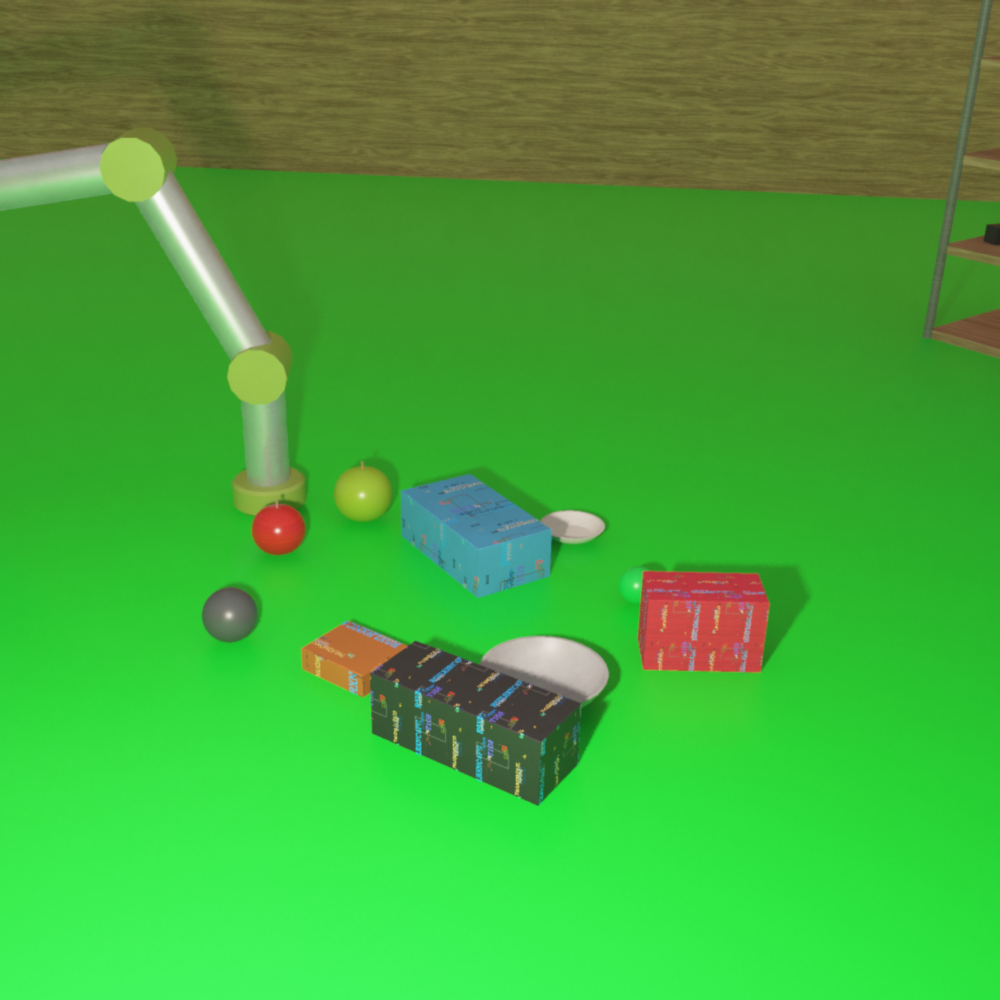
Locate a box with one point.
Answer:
(476, 534)

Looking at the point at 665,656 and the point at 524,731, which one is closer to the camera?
the point at 524,731

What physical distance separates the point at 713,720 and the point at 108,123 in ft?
10.247

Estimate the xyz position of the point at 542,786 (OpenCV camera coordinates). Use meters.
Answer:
(0.036, 0.242, 1.018)

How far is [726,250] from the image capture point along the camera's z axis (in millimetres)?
2819

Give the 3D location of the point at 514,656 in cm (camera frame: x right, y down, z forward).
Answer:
(1.4, 15.5, 119.6)

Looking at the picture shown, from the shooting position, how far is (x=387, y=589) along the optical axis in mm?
1350

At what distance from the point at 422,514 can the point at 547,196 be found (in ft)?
6.993

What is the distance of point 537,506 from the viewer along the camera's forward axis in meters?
1.551

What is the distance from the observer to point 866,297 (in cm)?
247.8

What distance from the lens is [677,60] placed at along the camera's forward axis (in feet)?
10.974

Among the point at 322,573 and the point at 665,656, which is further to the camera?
the point at 322,573

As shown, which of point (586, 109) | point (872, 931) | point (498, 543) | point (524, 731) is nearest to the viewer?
point (872, 931)

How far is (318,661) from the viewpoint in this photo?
3.874 ft

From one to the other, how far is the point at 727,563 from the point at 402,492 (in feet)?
1.292

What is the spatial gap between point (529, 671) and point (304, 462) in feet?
1.962

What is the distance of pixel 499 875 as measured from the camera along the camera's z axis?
3.105ft

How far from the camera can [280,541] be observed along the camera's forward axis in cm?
138.7
